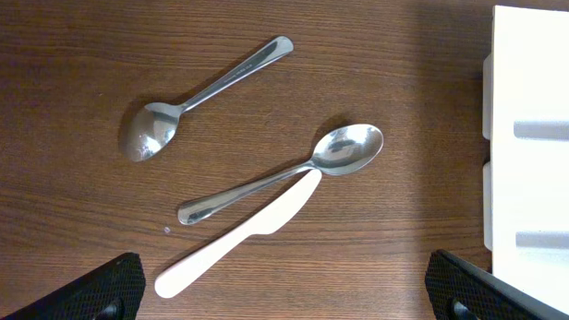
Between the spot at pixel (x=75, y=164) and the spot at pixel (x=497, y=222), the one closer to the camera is the spot at pixel (x=497, y=222).
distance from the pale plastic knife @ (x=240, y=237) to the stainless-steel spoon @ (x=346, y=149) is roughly 125 millimetres
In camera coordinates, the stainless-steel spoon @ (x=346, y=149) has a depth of 277 millimetres.
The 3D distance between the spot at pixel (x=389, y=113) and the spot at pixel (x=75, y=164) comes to 297 millimetres.
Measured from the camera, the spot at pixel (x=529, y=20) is 246 millimetres away.
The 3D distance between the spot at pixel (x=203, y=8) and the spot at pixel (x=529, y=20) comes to 289 millimetres.
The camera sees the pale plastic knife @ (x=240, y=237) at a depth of 268 millimetres.
